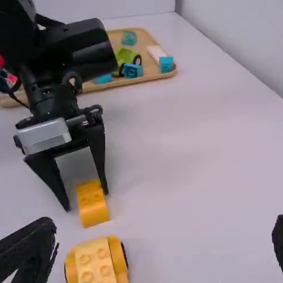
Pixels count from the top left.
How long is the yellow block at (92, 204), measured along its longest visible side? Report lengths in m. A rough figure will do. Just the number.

0.05

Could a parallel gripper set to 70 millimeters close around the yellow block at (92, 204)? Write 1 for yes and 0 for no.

1

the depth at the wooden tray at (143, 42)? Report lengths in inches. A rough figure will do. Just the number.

25

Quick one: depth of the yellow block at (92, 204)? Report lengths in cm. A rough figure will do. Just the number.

27

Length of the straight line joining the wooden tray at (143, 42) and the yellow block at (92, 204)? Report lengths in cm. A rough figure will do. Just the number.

50

